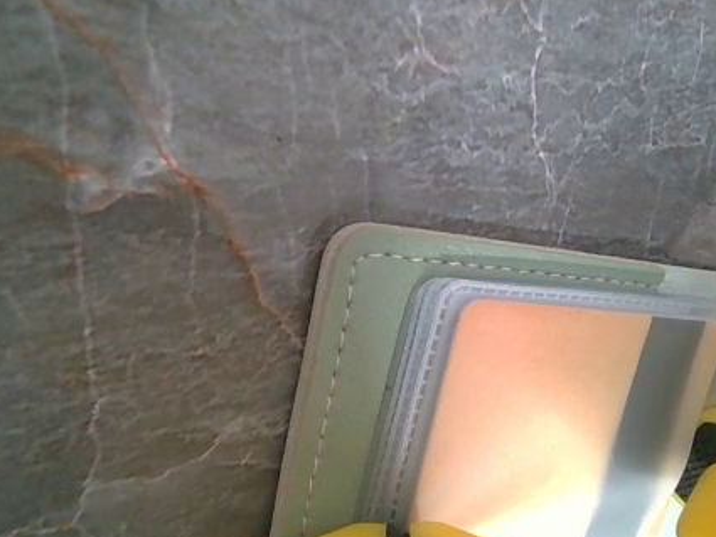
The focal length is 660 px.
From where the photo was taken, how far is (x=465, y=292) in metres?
0.09

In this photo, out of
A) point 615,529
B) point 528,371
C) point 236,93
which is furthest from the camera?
point 615,529

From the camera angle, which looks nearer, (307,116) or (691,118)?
(307,116)

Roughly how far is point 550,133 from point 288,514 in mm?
62

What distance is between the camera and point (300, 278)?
80mm

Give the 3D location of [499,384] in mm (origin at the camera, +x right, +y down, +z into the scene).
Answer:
(20, 17, 93)

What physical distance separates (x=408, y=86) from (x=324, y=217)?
18 millimetres

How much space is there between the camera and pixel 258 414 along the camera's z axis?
0.08m

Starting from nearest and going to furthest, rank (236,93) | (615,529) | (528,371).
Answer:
(236,93) → (528,371) → (615,529)

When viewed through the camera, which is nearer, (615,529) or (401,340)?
(401,340)

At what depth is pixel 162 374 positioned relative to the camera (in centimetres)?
7.6

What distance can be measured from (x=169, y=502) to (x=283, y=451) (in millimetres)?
15

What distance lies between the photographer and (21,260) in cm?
6.6

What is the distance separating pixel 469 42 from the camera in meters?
0.08

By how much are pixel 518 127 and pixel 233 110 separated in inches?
1.49

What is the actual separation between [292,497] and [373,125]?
4.9 centimetres

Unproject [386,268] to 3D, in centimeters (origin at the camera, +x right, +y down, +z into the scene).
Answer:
(0.4, 0.0, 8.2)

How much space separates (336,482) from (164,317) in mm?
33

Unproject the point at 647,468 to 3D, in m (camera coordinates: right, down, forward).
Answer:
(0.052, 0.036, 0.113)

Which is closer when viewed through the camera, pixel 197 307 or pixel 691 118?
pixel 197 307

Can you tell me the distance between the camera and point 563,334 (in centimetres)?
9.6

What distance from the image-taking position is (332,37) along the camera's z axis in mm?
72

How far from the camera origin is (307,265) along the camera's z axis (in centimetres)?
8.0
